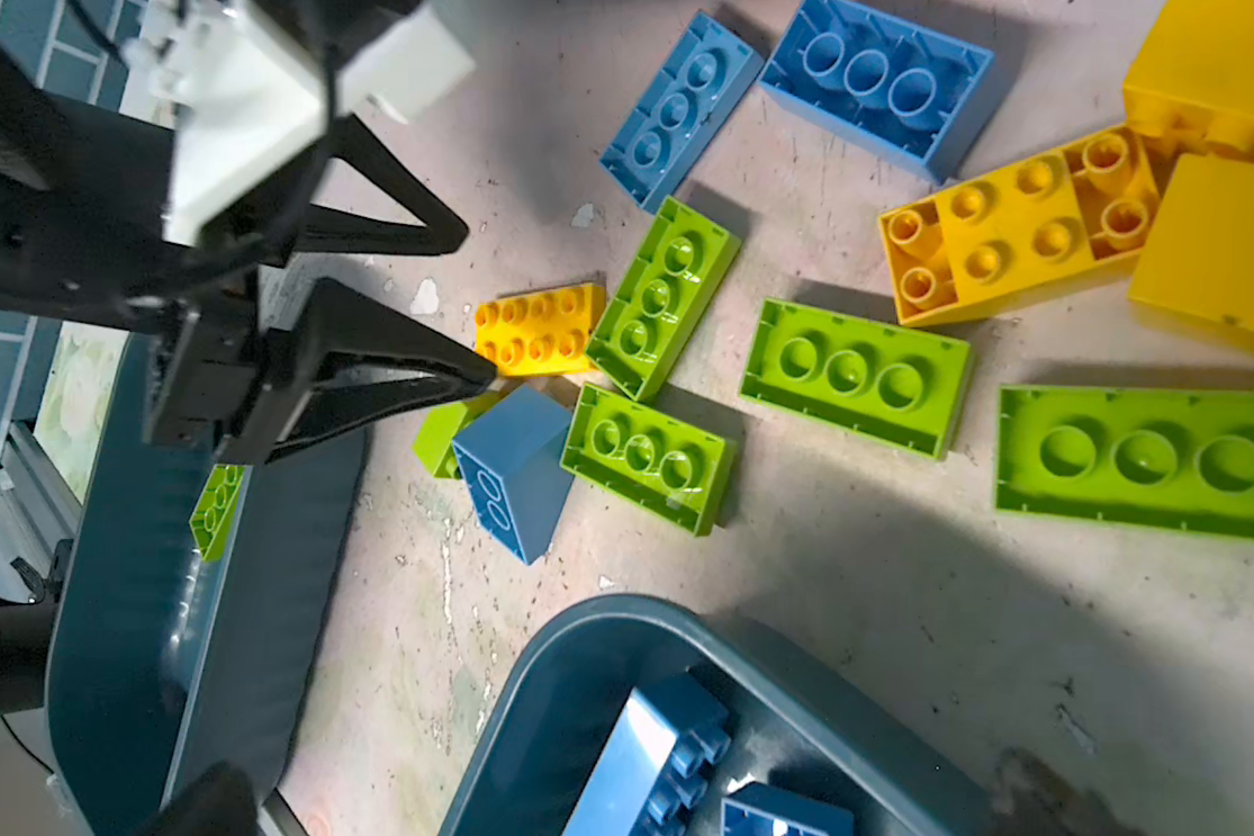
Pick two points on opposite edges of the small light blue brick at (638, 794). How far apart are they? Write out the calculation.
Real span: about 2.9 cm
Opposite edges: (592, 772), (686, 818)
Span in pixels = sqrt((686 - 592)^2 + (818 - 772)^2) = 105 px
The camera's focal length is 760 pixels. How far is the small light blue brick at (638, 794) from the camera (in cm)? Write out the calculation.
Distance = focal length * real span / span in pixels = 760 * 2.9 / 105 = 21.0 cm
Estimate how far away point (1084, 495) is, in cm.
18.7
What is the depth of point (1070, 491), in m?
0.189
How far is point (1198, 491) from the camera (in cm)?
17.4
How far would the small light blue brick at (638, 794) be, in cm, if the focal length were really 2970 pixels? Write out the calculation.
Distance = focal length * real span / span in pixels = 2970 * 2.9 / 105 = 82.0 cm
